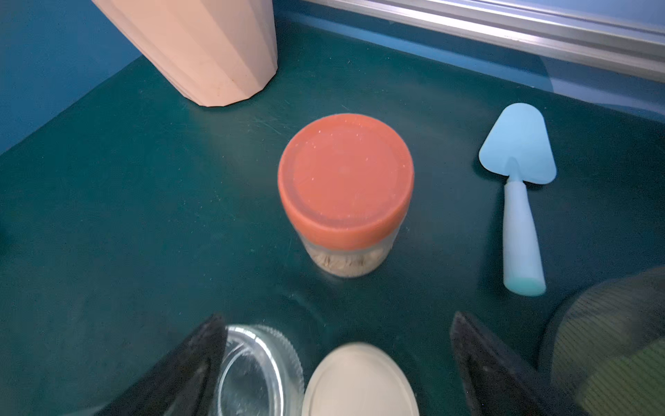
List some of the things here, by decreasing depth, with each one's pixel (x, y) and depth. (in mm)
- light blue trowel: [517, 147], 261 mm
- white round lid: [358, 379], 169 mm
- jar with orange lid: [345, 181], 131 mm

